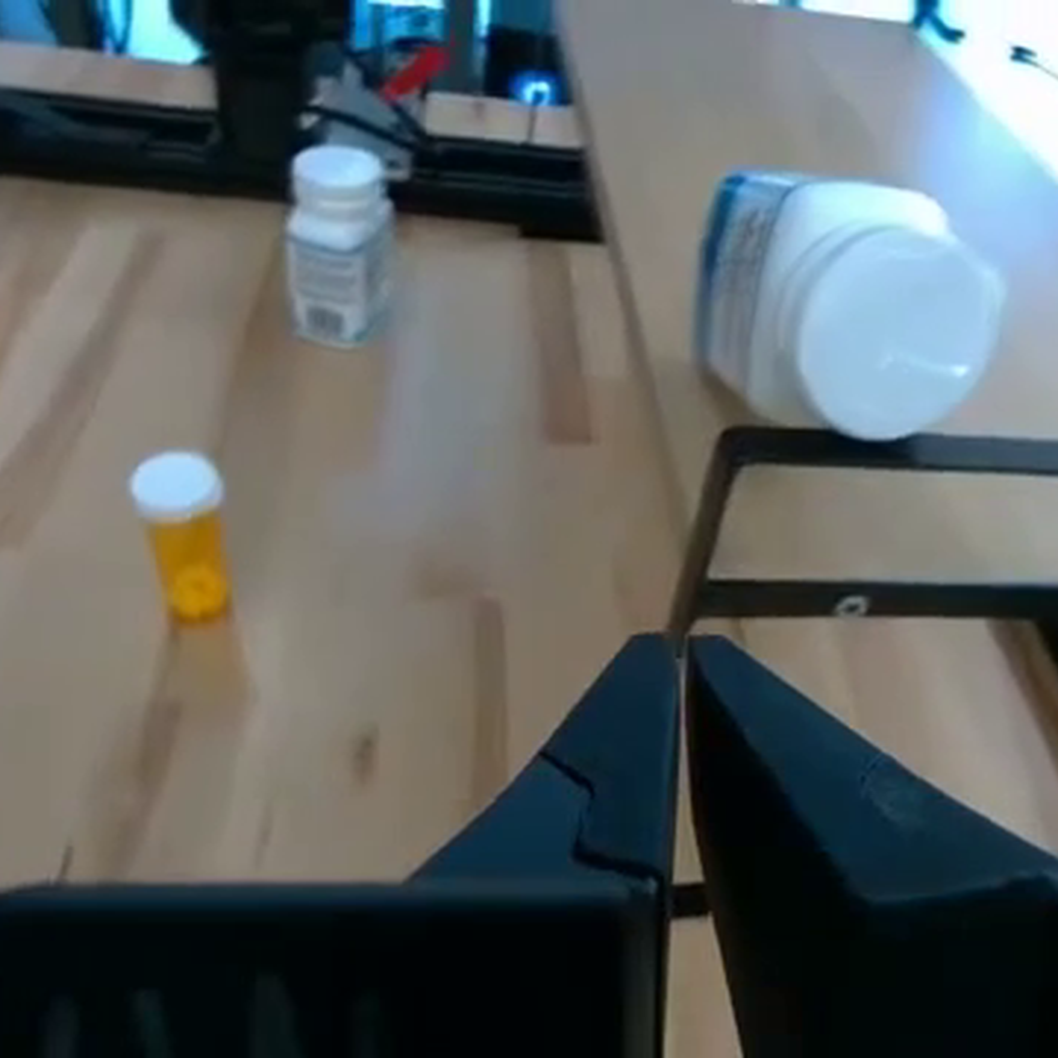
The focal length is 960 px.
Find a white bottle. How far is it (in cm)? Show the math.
Position in the image: (336, 221)
Edges: (339, 145), (339, 345)
Size in pixels = 345 - 145 = 200 px
True size ≈ 9.1 cm
Distance = focal length * true size / size in pixels = 960 * 9.1 / 200 = 43.7 cm
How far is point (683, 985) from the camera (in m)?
0.281
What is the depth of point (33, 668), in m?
0.319
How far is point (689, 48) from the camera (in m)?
0.427
